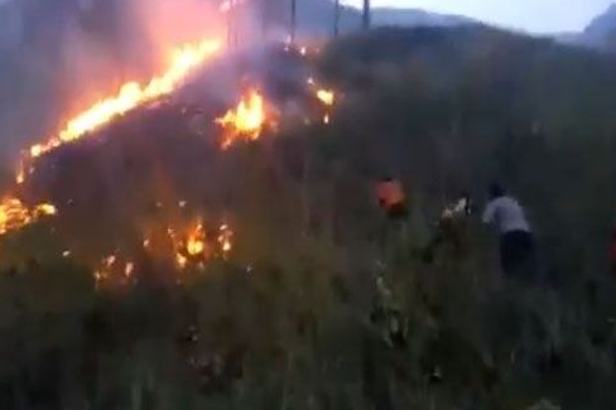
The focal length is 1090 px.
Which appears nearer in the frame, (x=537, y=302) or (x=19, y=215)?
(x=537, y=302)

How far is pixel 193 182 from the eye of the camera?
20233 mm

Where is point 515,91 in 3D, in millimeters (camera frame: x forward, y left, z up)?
(28281, -5401, 2955)

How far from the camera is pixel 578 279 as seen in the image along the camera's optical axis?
48.2 feet

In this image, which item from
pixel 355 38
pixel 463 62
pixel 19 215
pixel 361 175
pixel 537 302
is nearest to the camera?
pixel 537 302

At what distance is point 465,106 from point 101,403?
17529mm

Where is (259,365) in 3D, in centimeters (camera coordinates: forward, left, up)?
(1037, 46, -152)

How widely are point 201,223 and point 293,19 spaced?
46229 mm

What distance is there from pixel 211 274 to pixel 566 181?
8915mm

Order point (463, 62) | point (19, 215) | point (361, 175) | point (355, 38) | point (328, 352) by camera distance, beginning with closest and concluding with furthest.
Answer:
point (328, 352), point (19, 215), point (361, 175), point (463, 62), point (355, 38)

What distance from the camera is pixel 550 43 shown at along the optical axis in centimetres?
3806

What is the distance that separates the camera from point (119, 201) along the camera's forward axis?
17533mm

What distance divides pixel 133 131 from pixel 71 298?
15.7 metres

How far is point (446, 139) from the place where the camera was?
901 inches

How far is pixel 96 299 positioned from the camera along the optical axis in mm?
11577

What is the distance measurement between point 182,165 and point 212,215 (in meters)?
6.59

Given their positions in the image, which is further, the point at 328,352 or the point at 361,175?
the point at 361,175

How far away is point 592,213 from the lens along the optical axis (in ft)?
56.8

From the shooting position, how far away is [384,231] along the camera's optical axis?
50.4ft

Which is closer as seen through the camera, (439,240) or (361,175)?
(439,240)

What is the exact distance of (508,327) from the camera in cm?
1203

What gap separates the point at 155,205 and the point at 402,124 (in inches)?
349

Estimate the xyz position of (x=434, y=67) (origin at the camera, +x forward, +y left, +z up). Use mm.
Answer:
(33720, -3931, 4264)
